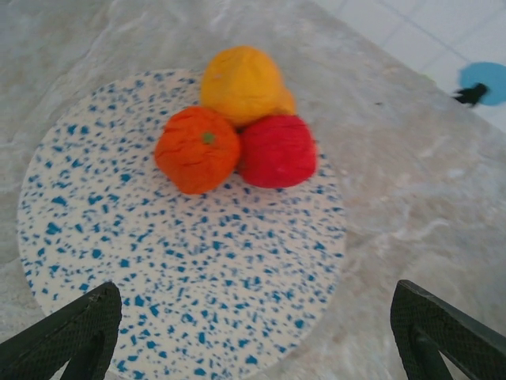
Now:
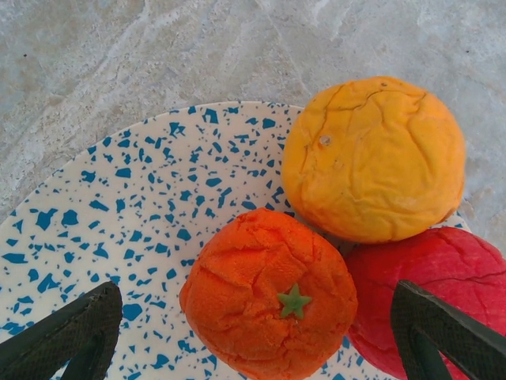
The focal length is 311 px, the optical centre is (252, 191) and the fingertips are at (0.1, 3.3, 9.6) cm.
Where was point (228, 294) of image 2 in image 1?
[177, 134]
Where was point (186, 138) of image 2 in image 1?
[146, 89]
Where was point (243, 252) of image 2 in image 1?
[182, 118]
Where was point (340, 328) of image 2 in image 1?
[232, 150]
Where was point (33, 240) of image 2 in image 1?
[66, 140]
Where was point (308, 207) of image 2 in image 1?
[213, 107]
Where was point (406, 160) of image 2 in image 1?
[251, 75]
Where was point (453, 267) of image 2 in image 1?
[279, 122]
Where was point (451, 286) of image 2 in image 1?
[279, 129]
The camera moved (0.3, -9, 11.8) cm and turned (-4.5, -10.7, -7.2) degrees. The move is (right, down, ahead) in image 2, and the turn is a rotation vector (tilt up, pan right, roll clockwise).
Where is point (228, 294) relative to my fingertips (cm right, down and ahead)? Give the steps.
Match in image 1: (177, 134)
Lens distortion: small
Without the rotation = (177, 134) rotated by (4.5, 10.7, 7.2) degrees = (245, 105)
Shift in y = 105 − 294 = -189 px
Pixels from centre = 105 − 191 = -86 px
Depth = (focal length × move down − pixels from centre × move ahead) ÷ shift = (311 × (-9) − (-86) × 11.8) ÷ (-189) = (-2799 − (-1014.8)) ÷ (-189) = -1784.2 ÷ (-189) = 9.4 cm
Right of the camera = (x − centre x) × depth ÷ focal length = (228 − 252) × 9.4 ÷ 311 = -0.7 cm
Down from the camera = (y − centre y) × depth ÷ focal length = (294 − 191) × 9.4 ÷ 311 = 3.1 cm
Offset = (right, down, depth) − fingertips = (-0.7, 3.1, 9.4) − (0.1, 3.3, 9.6) = (-0.8, -0.2, -0.2) cm
Is that point where the fingertips would close? yes
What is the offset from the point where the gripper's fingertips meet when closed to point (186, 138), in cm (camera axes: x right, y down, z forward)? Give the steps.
Match in image 1: (146, 89)
Lens distortion: small
Without the rotation = (146, 89) rotated by (4.5, 10.7, 7.2) degrees = (220, 57)
Shift in y = 57 − 138 = -81 px
Pixels from centre = 57 − 191 = -134 px
Depth = (focal length × move down − pixels from centre × move ahead) ÷ shift = (311 × (-9) − (-134) × 11.8) ÷ (-81) = (-2799 − (-1581.2)) ÷ (-81) = -1217.8 ÷ (-81) = 15.0 cm
Right of the camera = (x − centre x) × depth ÷ focal length = (186 − 252) × 15.0 ÷ 311 = -3.2 cm
Down from the camera = (y − centre y) × depth ÷ focal length = (138 − 191) × 15.0 ÷ 311 = -2.6 cm
Offset = (right, down, depth) − fingertips = (-3.2, -2.6, 15.0) − (0.1, 3.3, 9.6) = (-3.3, -5.9, 5.4) cm
Is that point where the fingertips would close? no
